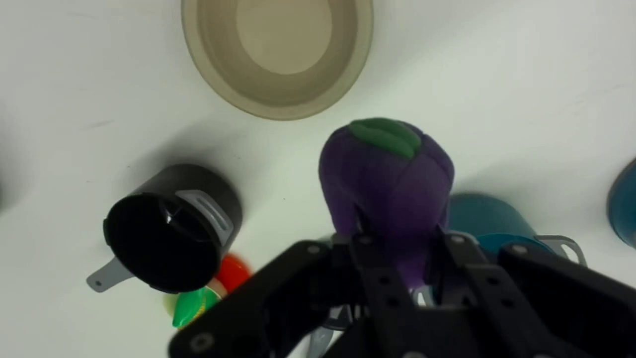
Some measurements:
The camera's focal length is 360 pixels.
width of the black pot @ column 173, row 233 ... 11.4 cm.
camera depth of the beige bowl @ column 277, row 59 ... 34.1 cm.
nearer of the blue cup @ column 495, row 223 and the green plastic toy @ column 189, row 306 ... The blue cup.
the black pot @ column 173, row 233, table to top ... 9.0 cm.
